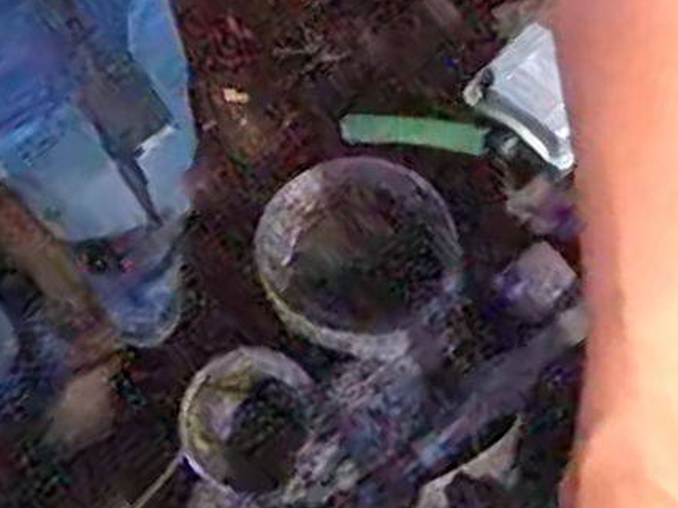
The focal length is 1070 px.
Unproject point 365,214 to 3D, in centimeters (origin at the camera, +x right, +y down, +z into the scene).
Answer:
(1.6, -2.4, 65.2)

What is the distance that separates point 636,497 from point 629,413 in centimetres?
4.3

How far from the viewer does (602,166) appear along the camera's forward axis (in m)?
0.363

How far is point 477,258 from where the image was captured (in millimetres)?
628

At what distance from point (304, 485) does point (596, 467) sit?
22.6 centimetres

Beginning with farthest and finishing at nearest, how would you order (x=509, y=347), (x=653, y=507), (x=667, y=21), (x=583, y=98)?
(x=509, y=347) → (x=653, y=507) → (x=583, y=98) → (x=667, y=21)

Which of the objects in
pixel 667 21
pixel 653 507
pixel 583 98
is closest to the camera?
pixel 667 21

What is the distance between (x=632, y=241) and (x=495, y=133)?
1.097 ft

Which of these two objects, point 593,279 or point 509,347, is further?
point 509,347

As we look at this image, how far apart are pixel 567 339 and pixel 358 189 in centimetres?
15.9

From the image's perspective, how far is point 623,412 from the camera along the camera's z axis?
1.282ft

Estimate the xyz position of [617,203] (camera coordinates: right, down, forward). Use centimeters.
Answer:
(9.5, -1.7, 36.0)

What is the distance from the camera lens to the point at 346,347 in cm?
61.5

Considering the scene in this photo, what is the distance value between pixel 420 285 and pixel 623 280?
0.881 feet

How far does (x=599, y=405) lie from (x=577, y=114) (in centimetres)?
11.0

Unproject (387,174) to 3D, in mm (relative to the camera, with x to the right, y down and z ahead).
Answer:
(30, -49, 657)

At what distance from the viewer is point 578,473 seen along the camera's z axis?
0.422 meters

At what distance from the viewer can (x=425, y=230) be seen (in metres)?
0.642

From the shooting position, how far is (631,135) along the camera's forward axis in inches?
13.75

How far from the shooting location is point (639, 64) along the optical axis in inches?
13.24

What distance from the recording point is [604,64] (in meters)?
0.347

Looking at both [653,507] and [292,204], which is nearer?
[653,507]
